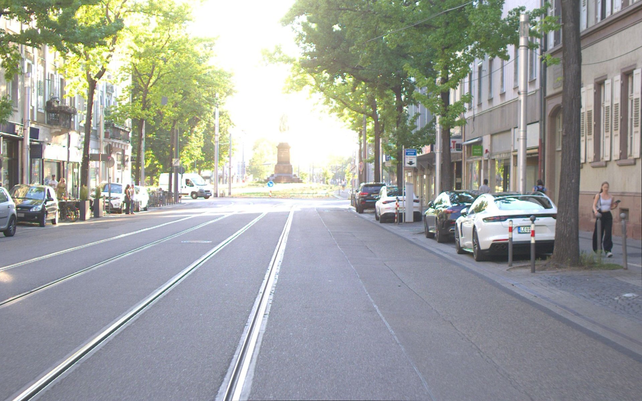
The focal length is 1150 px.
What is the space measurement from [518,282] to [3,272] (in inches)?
326

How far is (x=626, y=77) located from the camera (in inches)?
1270

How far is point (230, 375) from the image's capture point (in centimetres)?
905

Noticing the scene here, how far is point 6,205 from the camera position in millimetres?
31792

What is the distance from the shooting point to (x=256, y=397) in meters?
8.12

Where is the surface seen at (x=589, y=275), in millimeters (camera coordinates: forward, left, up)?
(19010, -4491, -1299)

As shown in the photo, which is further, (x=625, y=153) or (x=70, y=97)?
(x=70, y=97)

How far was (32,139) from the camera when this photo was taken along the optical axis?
191 ft

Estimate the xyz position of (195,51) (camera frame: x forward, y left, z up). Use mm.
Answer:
(73971, 7963, 9280)

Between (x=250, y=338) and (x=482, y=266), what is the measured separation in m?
11.3

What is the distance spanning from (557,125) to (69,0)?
58.0ft

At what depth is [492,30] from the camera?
33890 mm

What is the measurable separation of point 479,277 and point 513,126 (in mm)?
31694

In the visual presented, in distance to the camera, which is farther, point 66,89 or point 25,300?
point 66,89

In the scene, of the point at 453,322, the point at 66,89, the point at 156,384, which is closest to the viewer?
the point at 156,384

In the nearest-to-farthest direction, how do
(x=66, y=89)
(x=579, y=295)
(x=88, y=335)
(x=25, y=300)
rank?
(x=88, y=335) → (x=25, y=300) → (x=579, y=295) → (x=66, y=89)

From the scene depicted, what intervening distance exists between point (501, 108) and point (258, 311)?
1630 inches

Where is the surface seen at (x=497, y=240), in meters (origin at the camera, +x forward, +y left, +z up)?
(22.76, -3.54, -0.87)

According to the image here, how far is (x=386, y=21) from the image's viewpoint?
125 feet

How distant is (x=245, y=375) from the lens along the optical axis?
9.31 meters

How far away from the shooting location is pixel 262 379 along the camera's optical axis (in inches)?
350

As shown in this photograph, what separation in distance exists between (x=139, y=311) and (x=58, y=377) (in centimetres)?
449

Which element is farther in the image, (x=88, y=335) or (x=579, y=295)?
(x=579, y=295)
